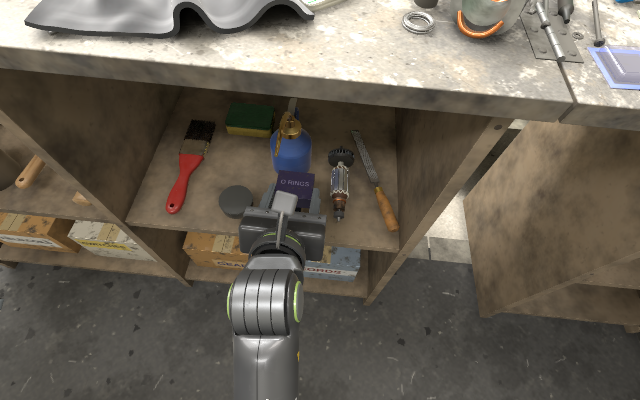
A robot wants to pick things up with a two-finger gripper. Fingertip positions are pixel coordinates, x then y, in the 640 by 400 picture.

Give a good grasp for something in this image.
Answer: [[169, 162], [215, 162]]

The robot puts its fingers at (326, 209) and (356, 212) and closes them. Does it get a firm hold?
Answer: No

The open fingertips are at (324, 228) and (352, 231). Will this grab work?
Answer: No

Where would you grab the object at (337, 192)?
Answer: [[325, 188], [353, 190]]

